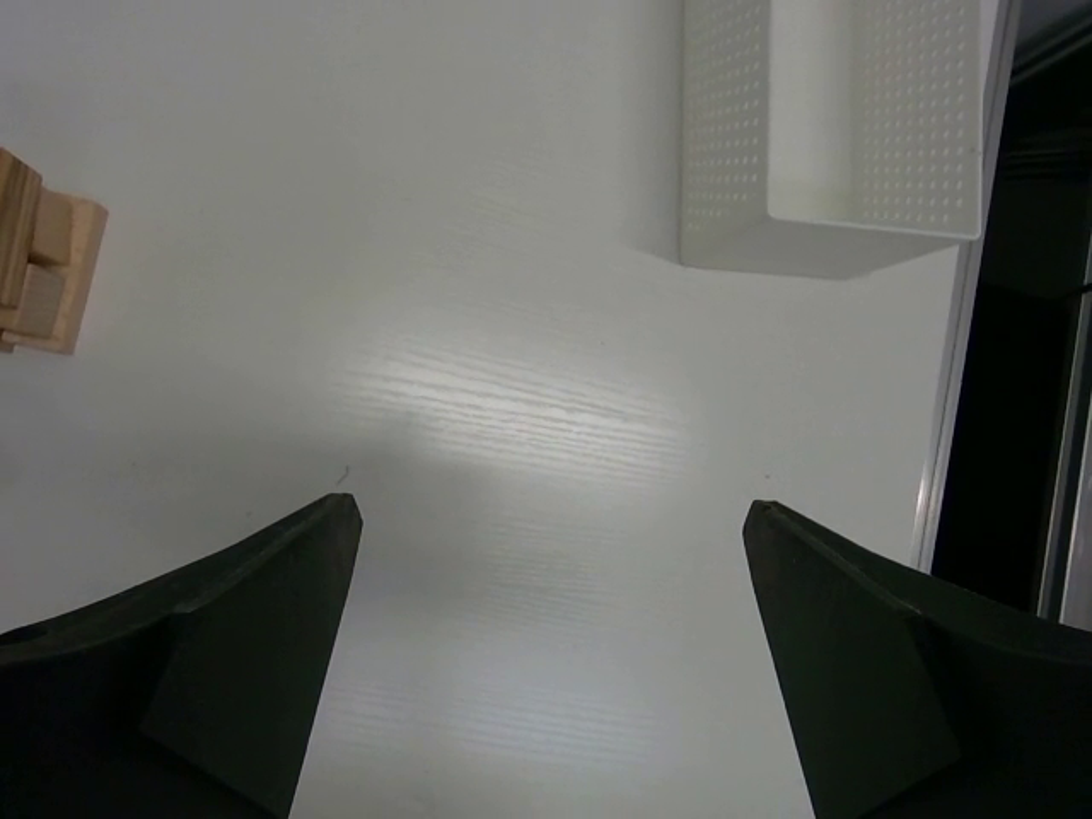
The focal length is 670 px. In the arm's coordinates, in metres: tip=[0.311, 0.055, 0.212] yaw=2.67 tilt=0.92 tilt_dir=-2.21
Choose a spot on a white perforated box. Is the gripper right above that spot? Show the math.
White perforated box: at (831, 111)
Spot straight below the gripper: (462, 476)
Offset right in the picture ≈ 0.233 m
Offset up in the picture ≈ 0.229 m
Picture right, in the arm's axes = (cos(yaw), sin(yaw)) = (cos(2.67), sin(2.67)) = (-0.891, 0.454)
Picture up, in the arm's axes = (-sin(yaw), cos(yaw)) = (-0.454, -0.891)
Move = offset right * picture right + offset up * picture up = 0.233 * (-0.891, 0.454) + 0.229 * (-0.454, -0.891) = (-0.312, -0.098) m
New position = tip + move = (0.311, 0.055) + (-0.312, -0.098) = (-0.001, -0.043) m
Length of the move = sqrt((-0.312)^2 + (-0.098)^2) = 0.327 m
Lined up (within 0.02 m)? 0.327 >= 0.02, so no
